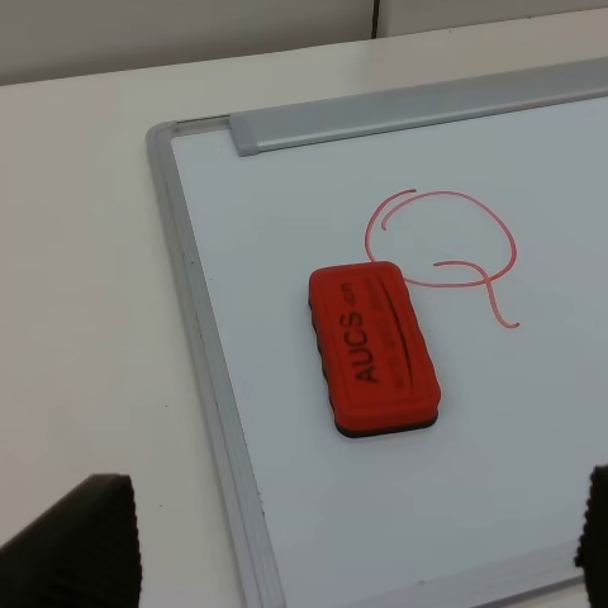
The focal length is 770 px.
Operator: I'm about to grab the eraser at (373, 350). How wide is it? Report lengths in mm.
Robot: 59
